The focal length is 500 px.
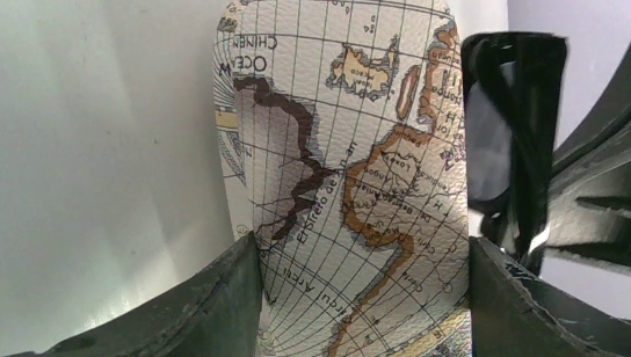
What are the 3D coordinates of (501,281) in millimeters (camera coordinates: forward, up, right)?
(104, -22, 40)

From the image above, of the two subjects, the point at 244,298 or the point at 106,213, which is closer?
the point at 244,298

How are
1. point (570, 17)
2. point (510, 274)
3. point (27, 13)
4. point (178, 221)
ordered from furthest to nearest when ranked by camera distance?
point (570, 17), point (178, 221), point (27, 13), point (510, 274)

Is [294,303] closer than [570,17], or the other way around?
[294,303]

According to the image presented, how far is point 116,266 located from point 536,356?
113 millimetres

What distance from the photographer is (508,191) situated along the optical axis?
17.5 centimetres

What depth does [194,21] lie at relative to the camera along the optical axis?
171mm

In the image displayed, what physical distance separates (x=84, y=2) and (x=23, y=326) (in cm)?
8.2

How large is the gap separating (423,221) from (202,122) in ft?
0.28

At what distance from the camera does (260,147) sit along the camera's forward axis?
127 mm

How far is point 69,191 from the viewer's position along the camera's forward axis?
5.27 inches

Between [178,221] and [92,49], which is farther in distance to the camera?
[178,221]

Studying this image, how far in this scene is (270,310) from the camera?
14.2cm

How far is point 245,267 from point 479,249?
6.0 cm

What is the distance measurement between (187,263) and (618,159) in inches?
6.38

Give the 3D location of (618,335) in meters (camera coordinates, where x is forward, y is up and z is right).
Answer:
(0.071, -0.024, 0.046)

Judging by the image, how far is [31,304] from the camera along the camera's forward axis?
0.13 metres

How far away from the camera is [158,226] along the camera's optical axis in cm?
15.8

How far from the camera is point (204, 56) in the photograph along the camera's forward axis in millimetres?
175

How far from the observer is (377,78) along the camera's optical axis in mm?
119

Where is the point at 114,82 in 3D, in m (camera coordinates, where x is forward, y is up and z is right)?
(0.145, 0.026, -0.055)

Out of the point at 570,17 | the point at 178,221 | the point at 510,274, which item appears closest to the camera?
the point at 510,274
